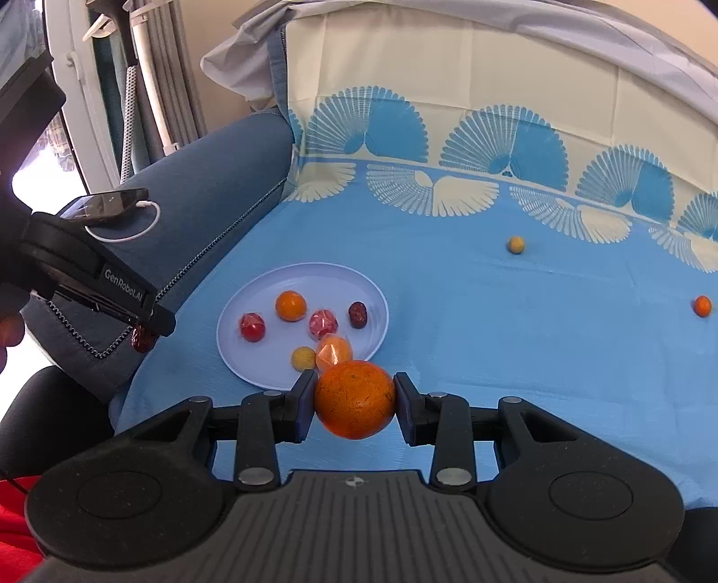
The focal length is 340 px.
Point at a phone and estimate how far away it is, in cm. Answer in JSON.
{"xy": [103, 207], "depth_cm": 34.2}
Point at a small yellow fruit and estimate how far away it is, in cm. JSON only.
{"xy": [303, 357], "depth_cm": 34.5}
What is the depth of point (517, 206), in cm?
58.1
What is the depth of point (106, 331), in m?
0.309
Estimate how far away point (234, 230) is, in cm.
54.2
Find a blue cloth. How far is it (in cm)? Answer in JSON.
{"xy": [587, 331], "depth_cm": 35.5}
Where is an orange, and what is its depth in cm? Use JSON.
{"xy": [355, 395], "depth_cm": 12.1}
